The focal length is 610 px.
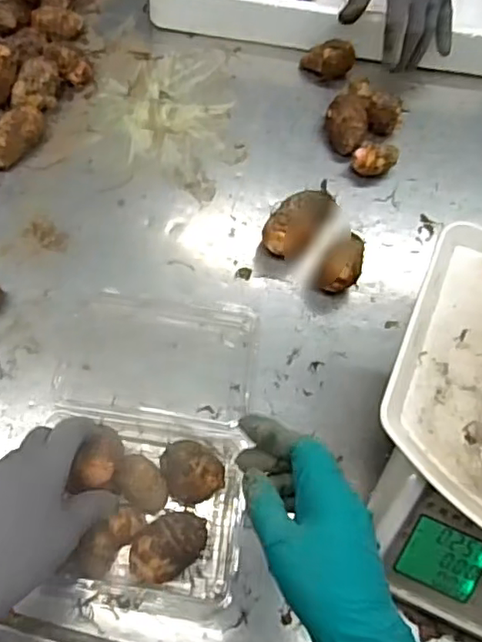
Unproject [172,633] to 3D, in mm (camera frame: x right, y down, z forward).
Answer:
(-56, 248, 495)

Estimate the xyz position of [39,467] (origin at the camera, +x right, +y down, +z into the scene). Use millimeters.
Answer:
(-135, 98, 402)

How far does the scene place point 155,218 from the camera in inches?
25.06

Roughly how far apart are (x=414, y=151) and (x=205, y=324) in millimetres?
331

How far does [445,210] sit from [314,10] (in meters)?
0.29

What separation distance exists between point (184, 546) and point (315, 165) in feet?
1.42

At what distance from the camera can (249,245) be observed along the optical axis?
640 millimetres

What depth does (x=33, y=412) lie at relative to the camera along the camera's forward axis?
0.55 m

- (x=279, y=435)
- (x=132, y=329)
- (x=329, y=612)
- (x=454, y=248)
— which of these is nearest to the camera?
(x=329, y=612)

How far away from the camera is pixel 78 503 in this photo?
0.42 metres

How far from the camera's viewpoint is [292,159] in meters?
0.69

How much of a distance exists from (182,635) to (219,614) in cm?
3.3

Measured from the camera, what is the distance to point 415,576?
50.4cm

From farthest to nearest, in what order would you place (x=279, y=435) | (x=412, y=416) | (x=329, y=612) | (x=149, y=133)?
(x=149, y=133), (x=412, y=416), (x=279, y=435), (x=329, y=612)

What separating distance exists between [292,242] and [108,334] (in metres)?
0.20

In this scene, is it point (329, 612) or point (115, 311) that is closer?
point (329, 612)

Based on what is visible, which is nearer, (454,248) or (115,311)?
(454,248)

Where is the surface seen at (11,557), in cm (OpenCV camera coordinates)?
(-14.0, 14.3, 36.6)

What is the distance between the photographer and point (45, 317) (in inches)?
23.03

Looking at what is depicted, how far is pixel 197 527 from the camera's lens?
0.49 metres

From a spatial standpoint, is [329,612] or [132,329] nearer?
[329,612]

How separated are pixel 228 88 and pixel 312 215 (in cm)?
22.0

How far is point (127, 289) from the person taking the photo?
0.60 meters
